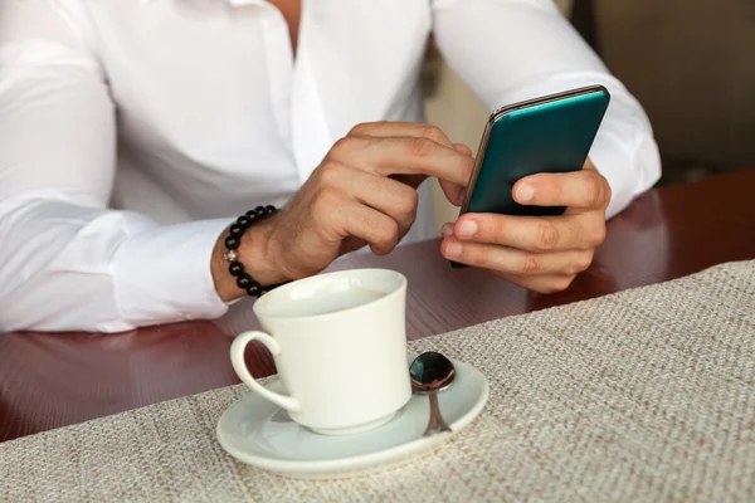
**Question:** Along whichever side is longest, how long is the white saucer? Tell me briefly.
**Answer:** Roughly 5.4 inches at its longest.

**Question:** What would a ruler say the smartphone is, lengthwise? Tell me briefly.
**Answer:** It's 5.8 inches long.

**Question:** Camera-to-smartphone range? Tell me briefly.
**Answer:** Around 31.2 inches.

**Question:** The white saucer — depth? Tell me briefly.
**Answer:** Around 24.8 inches.

**Question:** How much is the width of the metal spoon? Tell me briefly.
**Answer:** I'd estimate 0.9 inches.

**Question:** is the white coffee cup thinner than 2 inches across
Return a boolean.
**Answer:** False

**Question:** Across, is the beaded bracelet bigger than 5 inches? Return a boolean.
**Answer:** False

**Question:** Jaw opening for the smartphone? Tell me briefly.
**Answer:** Just about 3.0 inches.

